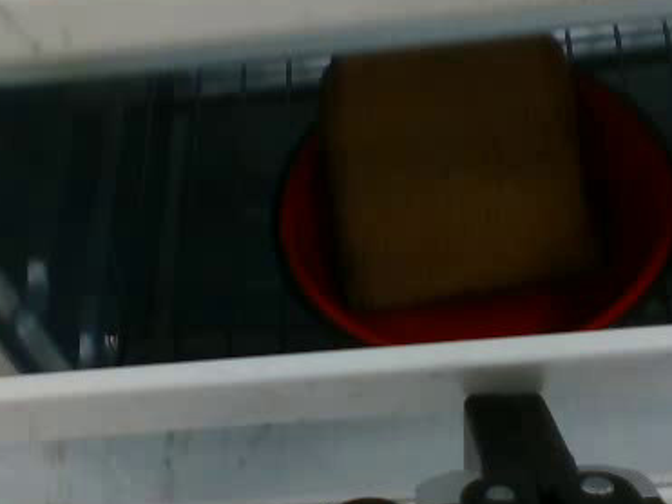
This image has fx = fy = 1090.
distance from camera to the round red plate @ (638, 252): 39.6 cm
depth reading for pixel (486, 155): 42.0 cm
pixel (526, 187) observed depth: 41.9 cm
range to pixel (428, 57): 43.1 cm
nearest pick (pixel (144, 129), pixel (412, 156)): Pixel (412, 156)
